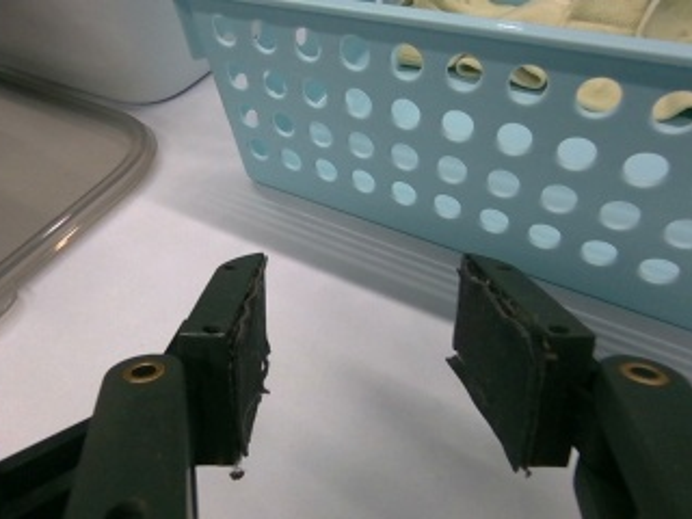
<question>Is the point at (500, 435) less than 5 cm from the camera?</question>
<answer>No.</answer>
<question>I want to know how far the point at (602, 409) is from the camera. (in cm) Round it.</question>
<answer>7 cm.</answer>
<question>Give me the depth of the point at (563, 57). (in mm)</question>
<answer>101 mm.</answer>
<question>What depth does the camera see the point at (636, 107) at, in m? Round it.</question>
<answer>0.10 m.</answer>
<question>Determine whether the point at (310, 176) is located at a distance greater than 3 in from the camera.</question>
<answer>Yes.</answer>
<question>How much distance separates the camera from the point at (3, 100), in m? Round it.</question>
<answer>0.26 m.</answer>
